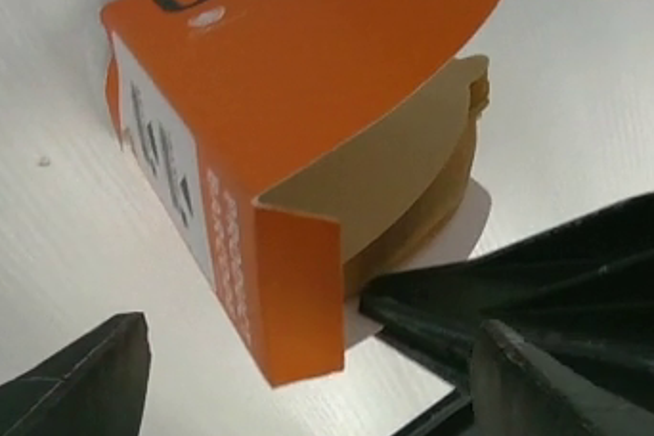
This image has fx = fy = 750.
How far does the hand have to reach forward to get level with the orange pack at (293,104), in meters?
0.051 meters

